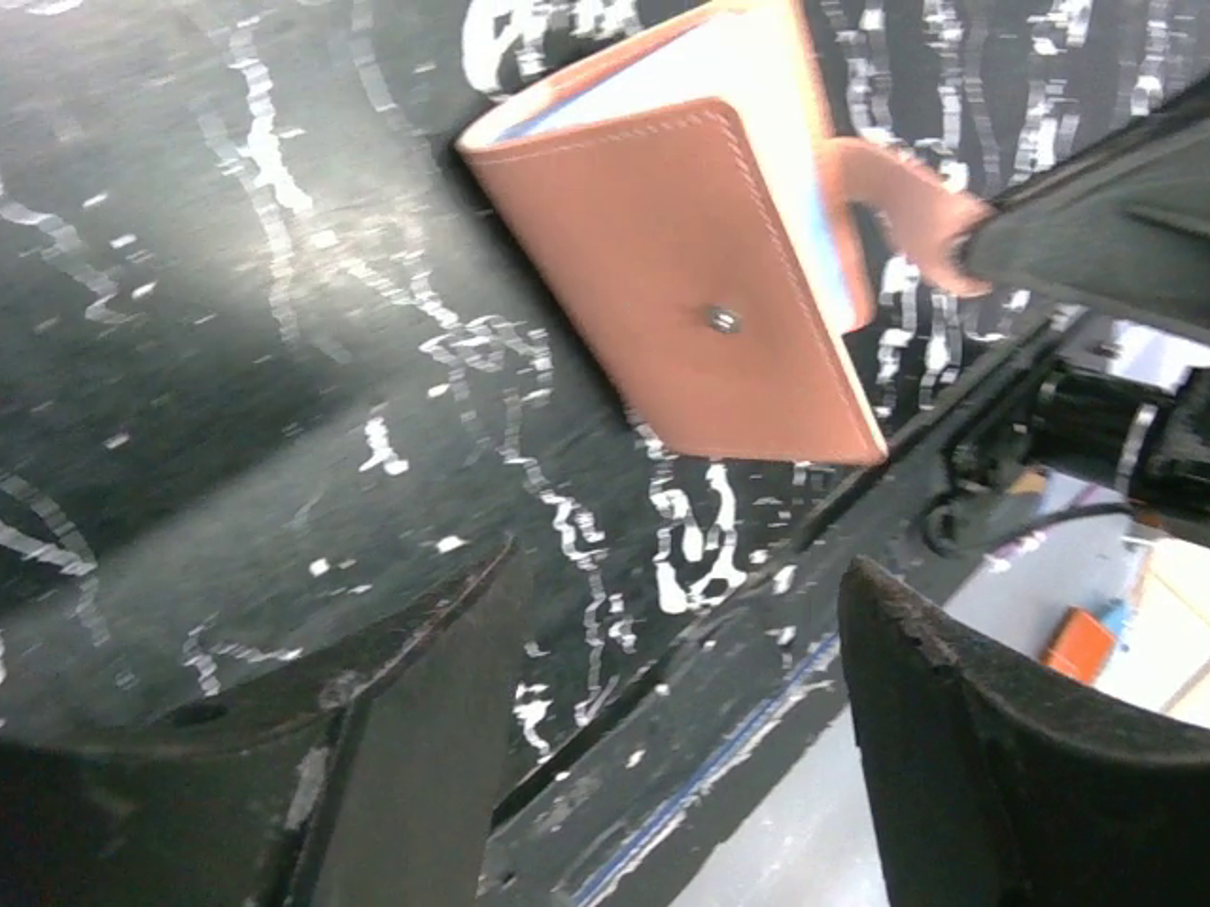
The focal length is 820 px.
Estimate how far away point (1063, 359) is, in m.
0.471
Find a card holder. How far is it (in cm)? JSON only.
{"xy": [674, 180], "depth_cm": 16.2}
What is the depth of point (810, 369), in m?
0.192
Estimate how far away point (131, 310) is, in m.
0.151
